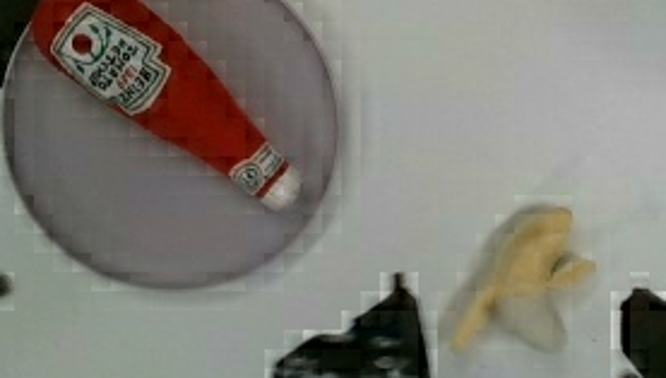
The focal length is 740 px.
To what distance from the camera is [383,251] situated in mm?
562

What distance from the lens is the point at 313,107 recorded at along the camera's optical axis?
57.1cm

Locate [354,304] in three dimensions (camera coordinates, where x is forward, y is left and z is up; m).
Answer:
(0.564, -0.016, -0.088)

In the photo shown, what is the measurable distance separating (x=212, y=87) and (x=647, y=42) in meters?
0.328

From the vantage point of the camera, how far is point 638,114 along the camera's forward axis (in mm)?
558

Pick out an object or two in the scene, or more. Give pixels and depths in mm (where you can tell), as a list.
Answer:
- banana [520, 273]
- table [607, 87]: 558 mm

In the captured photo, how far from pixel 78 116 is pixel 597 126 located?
391 millimetres

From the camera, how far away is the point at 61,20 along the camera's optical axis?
514 mm

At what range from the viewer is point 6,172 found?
0.575 meters

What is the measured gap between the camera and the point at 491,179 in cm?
56.3

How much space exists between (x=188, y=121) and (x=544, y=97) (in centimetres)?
26.4

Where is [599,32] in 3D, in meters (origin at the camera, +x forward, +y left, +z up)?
(0.557, -0.203, 0.119)

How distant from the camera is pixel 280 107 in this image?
0.569 metres

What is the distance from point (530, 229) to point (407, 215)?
0.095 m

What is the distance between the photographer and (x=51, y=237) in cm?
57.3
